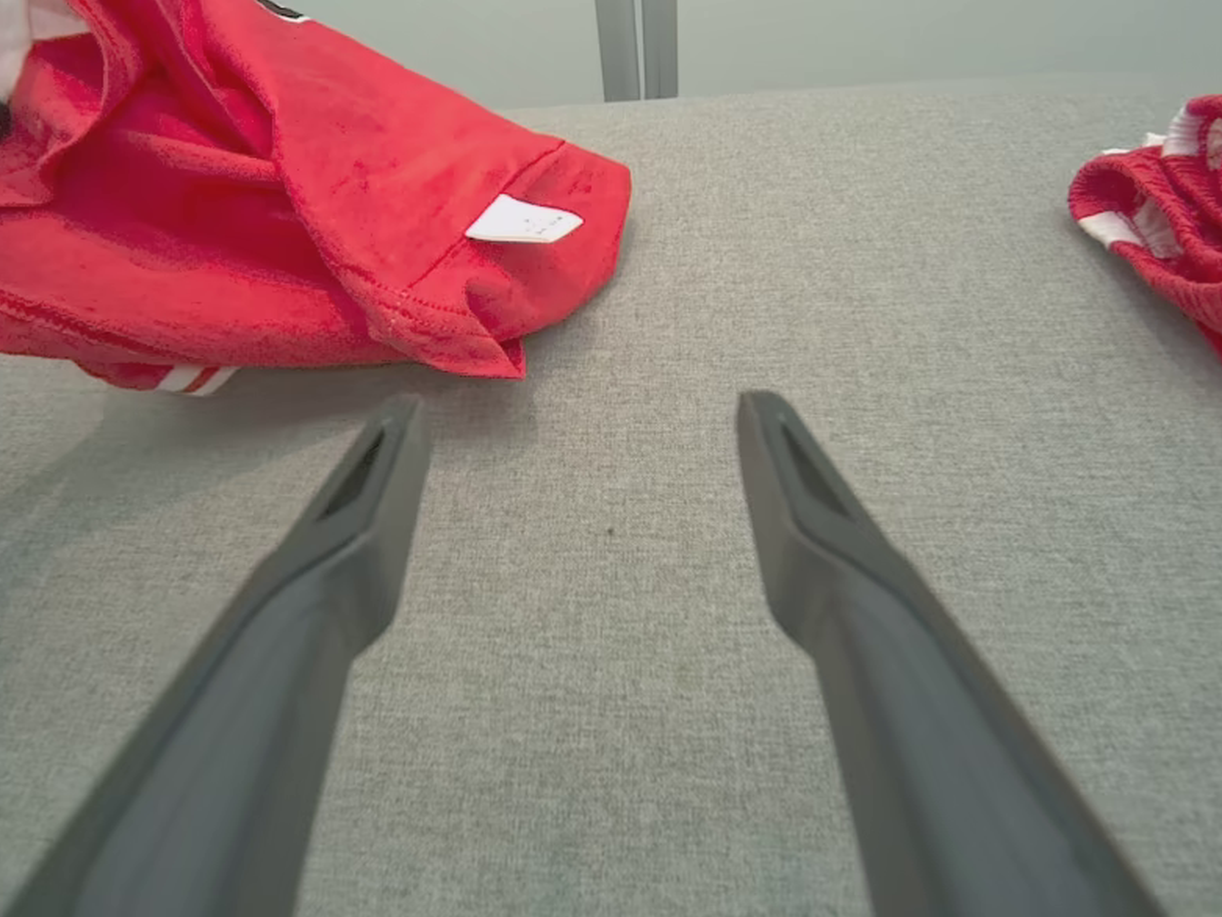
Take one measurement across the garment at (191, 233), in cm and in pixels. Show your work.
True span ≈ 13.8 cm
Opposite edges: (110, 384), (308, 18)
Span in the image = √((308 - 110)² + (384 - 18)²) = 416 px
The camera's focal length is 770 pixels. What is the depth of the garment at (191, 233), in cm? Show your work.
Depth = focal length · true span / span in the image = 770 · 13.8 / 416 = 25.5 cm
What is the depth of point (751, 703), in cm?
18.7
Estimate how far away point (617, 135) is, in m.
0.419
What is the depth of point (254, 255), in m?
0.243
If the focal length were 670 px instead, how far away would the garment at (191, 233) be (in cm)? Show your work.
Depth = focal length · true span / span in the image = 670 · 13.8 / 416 = 22.2 cm
